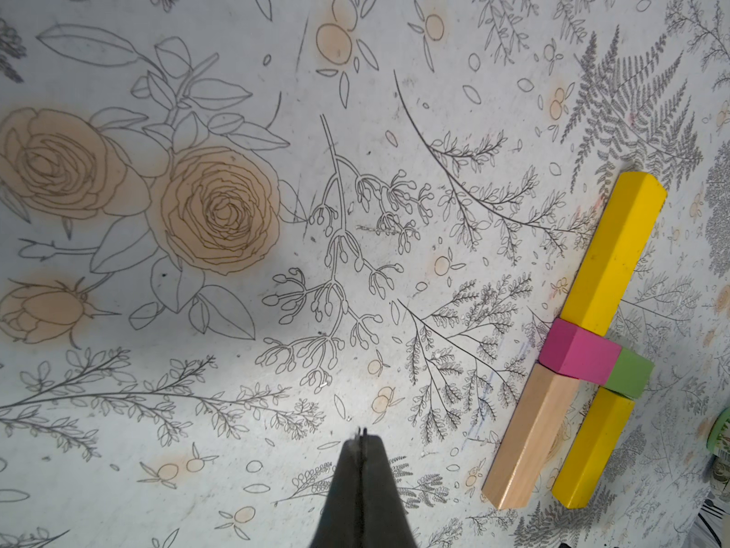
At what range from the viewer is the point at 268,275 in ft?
0.37

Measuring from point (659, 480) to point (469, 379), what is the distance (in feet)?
1.33

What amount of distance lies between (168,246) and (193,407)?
5.6 centimetres

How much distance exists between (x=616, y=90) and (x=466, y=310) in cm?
14.2

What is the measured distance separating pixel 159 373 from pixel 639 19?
275 millimetres

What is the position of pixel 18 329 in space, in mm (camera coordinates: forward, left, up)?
(85, 99, -15)

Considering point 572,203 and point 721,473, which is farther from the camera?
point 721,473

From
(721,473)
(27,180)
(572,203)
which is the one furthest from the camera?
(721,473)

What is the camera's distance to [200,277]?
102 millimetres

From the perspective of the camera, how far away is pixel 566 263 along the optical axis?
0.19m

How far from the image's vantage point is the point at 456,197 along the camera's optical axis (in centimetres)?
14.3

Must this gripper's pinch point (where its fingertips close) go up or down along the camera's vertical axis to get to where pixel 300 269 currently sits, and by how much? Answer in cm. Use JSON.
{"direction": "up", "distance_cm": 5.3}

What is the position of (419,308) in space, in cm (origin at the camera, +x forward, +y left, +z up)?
(14.9, -2.6, -1.5)

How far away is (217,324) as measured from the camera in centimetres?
10.8

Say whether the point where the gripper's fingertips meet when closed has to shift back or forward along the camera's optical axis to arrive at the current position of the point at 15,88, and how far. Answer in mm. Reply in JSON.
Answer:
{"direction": "back", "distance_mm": 21}

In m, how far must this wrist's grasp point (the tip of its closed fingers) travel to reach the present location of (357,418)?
0.05

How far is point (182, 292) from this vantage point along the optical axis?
0.10 meters

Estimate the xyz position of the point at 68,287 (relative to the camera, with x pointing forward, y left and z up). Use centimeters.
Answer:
(8.7, 8.7, -0.4)

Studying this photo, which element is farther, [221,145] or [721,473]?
[721,473]

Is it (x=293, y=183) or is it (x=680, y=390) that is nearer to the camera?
(x=293, y=183)

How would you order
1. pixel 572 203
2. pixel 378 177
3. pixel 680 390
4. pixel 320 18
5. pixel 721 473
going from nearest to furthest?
1. pixel 320 18
2. pixel 378 177
3. pixel 572 203
4. pixel 680 390
5. pixel 721 473

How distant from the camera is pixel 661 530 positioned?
44.2 cm

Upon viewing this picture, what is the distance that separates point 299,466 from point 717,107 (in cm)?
35.1

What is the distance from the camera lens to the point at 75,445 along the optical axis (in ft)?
0.32

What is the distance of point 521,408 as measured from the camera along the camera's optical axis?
0.21 m

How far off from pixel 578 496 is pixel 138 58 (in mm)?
368

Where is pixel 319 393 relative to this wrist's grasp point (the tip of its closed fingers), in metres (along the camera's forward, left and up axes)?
(0.039, 0.017, 0.002)
